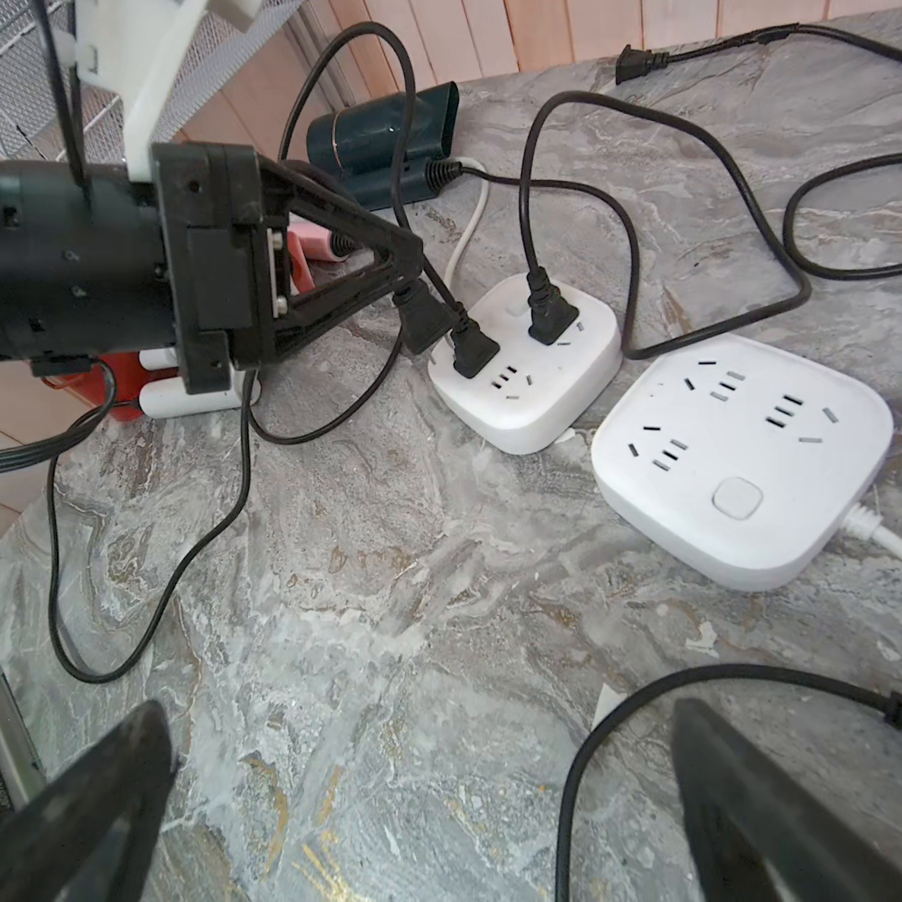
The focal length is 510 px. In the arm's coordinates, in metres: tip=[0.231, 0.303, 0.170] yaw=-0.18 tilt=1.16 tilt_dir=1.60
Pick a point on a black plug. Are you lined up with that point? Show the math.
Black plug: pixel (553, 314)
Where the gripper would land if lowered vertically: (593, 801)
Offset right in the picture ≈ 0.027 m (measured parallel to the ground, though from here the point appears left of the landing spot)
Offset up in the picture ≈ 0.210 m
Picture right, in the arm's axes = (cos(yaw), sin(yaw)) = (cos(-0.18), sin(-0.18)) = (0.984, -0.179)
Picture up, in the arm's axes = (-sin(yaw), cos(yaw)) = (0.179, 0.984)
Move = offset right · picture right + offset up · picture up = 0.027 · (0.984, -0.179) + 0.210 · (0.179, 0.984) = (0.064, 0.202) m
Goal = tip + move = (0.231, 0.303) + (0.064, 0.202) = (0.295, 0.505) m
Length of the move = √(0.064² + 0.202²) = 0.212 m
Lined up (within 0.02 m)? 0.212 ≥ 0.02, so no
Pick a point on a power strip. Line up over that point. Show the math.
Power strip: pixel (532, 390)
Where the gripper would land if lowered vertically: (593, 801)
Offset right in the picture ≈ 0.006 m (measured parallel to the ground, though from here the point appears left of the landing spot)
Offset up in the picture ≈ 0.177 m
Picture right, in the arm's axes = (cos(yaw), sin(yaw)) = (cos(-0.18), sin(-0.18)) = (0.984, -0.179)
Picture up, in the arm's axes = (-sin(yaw), cos(yaw)) = (0.179, 0.984)
Move = offset right · picture right + offset up · picture up = 0.006 · (0.984, -0.179) + 0.177 · (0.179, 0.984) = (0.038, 0.173) m
Goal = tip + move = (0.231, 0.303) + (0.038, 0.173) = (0.269, 0.476) m
Length of the move = √(0.038² + 0.173²) = 0.177 m
Lined up already (within 0.02 m)? 0.177 ≥ 0.02, so no
